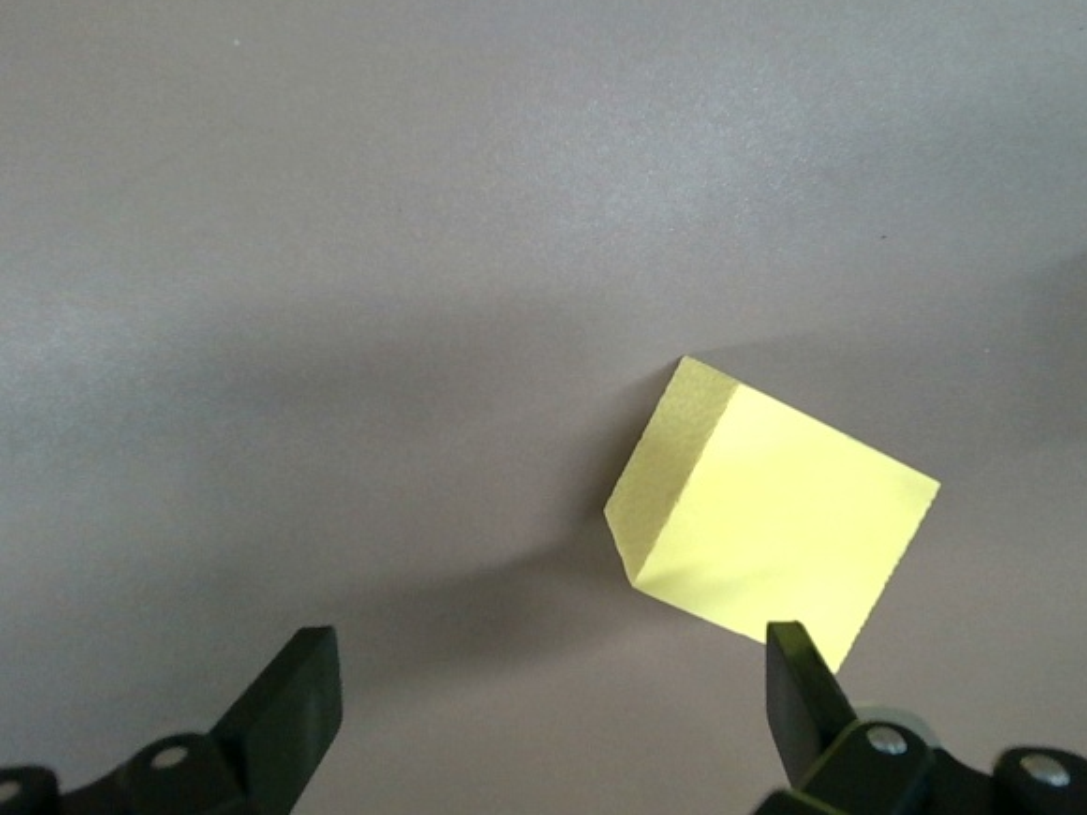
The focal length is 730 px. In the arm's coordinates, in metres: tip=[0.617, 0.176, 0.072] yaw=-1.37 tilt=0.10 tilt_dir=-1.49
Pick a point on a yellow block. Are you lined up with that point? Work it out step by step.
Yellow block: at (756, 516)
Spot straight below the gripper: (546, 517)
Offset right in the image ≈ 0.053 m
Offset up in the image ≈ 0.018 m
Image right, in the arm's axes = (cos(yaw), sin(yaw)) = (cos(-1.37), sin(-1.37)) = (0.199, -0.980)
Image up, in the arm's axes = (-sin(yaw), cos(yaw)) = (0.980, 0.199)
Move = offset right × image right + offset up × image up = 0.053 × (0.199, -0.980) + 0.018 × (0.980, 0.199) = (0.028, -0.048) m
Target = tip + move = (0.617, 0.176) + (0.028, -0.048) = (0.645, 0.128) m
Length of the move = √(0.028² + (-0.048)²) = 0.056 m
Lined up (within 0.02 m)? 0.056 ≥ 0.02, so no
